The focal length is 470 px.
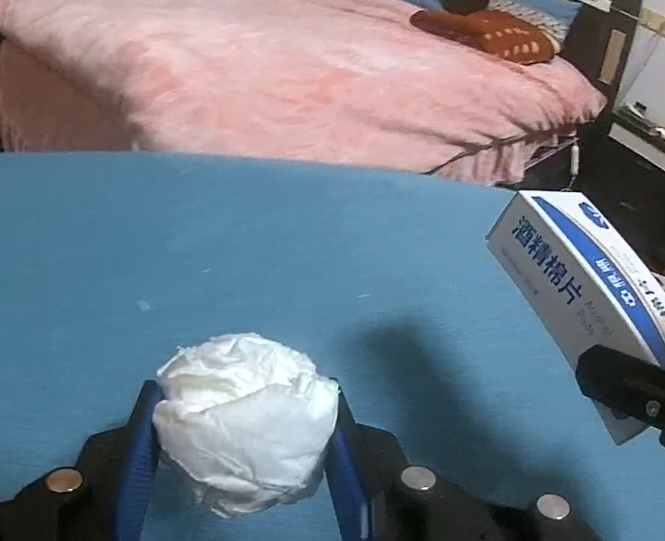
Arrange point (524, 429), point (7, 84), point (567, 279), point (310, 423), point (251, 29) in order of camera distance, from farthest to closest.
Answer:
point (7, 84) → point (251, 29) → point (524, 429) → point (567, 279) → point (310, 423)

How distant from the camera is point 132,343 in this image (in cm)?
22.7

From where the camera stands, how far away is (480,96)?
2.965 feet

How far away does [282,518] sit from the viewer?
173 mm

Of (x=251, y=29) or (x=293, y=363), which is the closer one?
(x=293, y=363)

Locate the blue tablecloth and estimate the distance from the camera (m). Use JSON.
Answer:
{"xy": [89, 272], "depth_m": 0.261}

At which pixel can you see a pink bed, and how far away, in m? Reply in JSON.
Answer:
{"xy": [276, 75], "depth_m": 0.593}

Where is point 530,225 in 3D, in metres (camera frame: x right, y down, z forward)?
(0.079, -0.018, 0.172)

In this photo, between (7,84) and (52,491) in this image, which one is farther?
(7,84)

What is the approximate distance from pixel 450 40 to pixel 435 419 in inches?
60.90

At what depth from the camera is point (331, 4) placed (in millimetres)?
1799

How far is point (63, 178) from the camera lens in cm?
33.9

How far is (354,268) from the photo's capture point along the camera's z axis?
1.049ft

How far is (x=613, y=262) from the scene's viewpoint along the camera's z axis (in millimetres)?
163

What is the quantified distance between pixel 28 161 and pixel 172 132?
0.168m

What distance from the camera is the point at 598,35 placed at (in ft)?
5.396

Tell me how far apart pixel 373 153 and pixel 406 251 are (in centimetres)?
32.7

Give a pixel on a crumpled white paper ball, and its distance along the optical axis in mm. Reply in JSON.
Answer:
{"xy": [246, 419], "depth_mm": 95}

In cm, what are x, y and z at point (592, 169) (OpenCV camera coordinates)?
(108.9, -40.0, 166.6)

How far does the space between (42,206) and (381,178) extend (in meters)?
0.305
